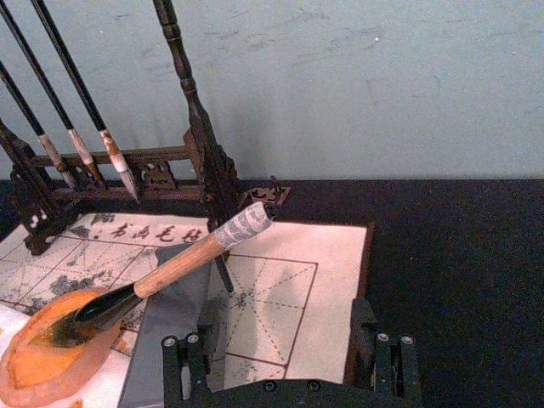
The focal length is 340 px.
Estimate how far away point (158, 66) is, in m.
0.40
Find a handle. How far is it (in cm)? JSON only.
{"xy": [253, 220], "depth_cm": 16.7}
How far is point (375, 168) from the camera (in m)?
0.39
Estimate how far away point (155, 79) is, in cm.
41.4
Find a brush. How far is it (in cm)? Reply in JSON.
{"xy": [74, 329], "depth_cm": 26.7}
